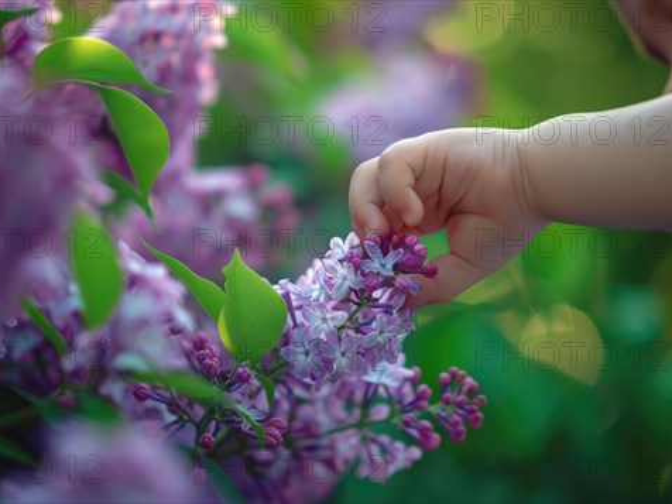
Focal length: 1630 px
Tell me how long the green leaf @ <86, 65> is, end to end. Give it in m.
Roughly 0.045 m
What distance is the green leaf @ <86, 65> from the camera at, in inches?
Roughly 21.2 in
